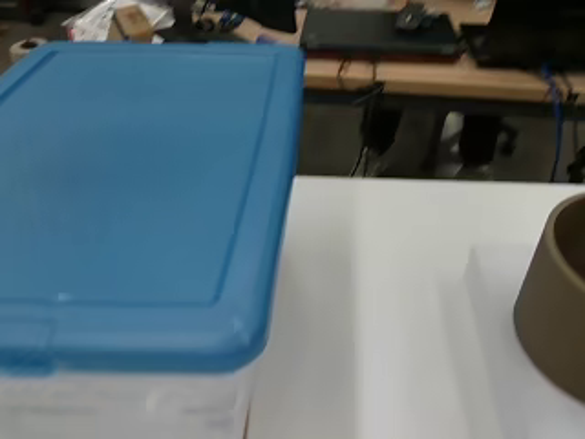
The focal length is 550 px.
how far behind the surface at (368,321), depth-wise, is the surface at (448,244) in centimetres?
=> 9.7
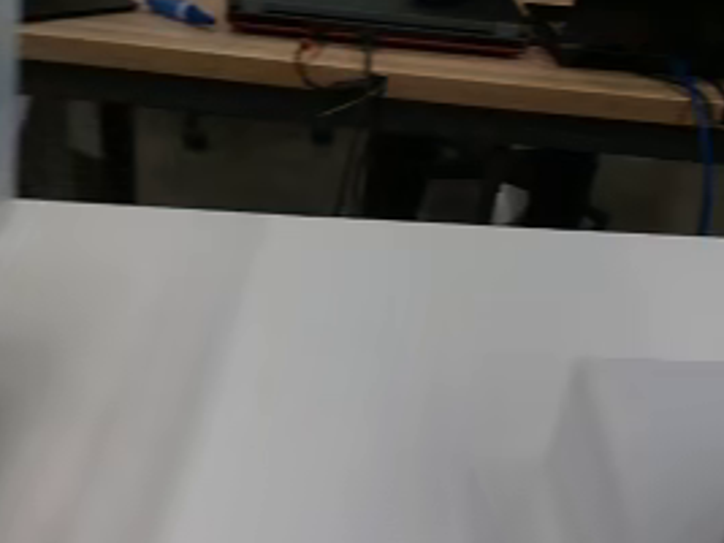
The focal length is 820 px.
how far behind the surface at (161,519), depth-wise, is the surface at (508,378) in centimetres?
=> 7.6
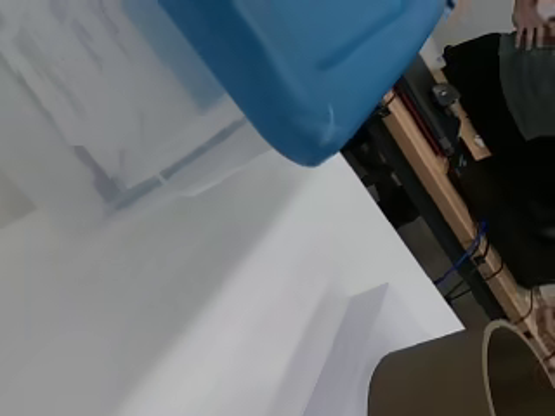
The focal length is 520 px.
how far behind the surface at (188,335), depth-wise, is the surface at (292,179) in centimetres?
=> 19.2
